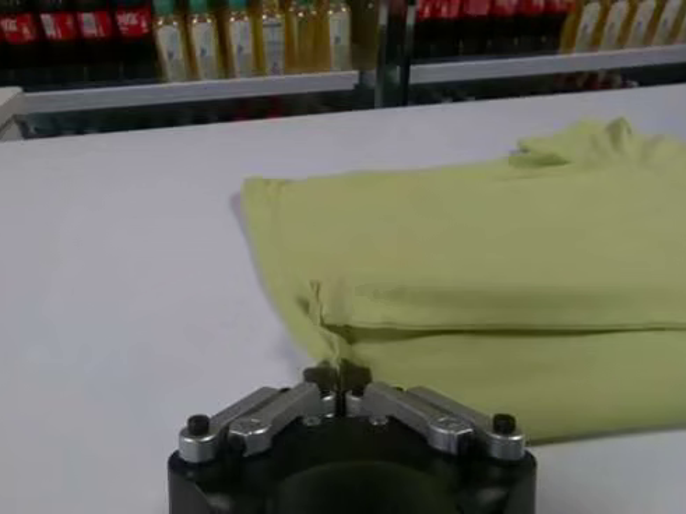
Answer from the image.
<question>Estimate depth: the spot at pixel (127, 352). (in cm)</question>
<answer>23.2 cm</answer>
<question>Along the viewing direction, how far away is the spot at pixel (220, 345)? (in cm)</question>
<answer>24.3 cm</answer>
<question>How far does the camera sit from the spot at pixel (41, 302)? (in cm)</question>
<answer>25.9 cm</answer>
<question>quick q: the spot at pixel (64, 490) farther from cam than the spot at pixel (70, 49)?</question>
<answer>no</answer>
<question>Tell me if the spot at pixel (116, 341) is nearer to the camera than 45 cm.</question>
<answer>yes</answer>
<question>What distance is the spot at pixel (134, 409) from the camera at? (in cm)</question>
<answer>20.6 cm</answer>
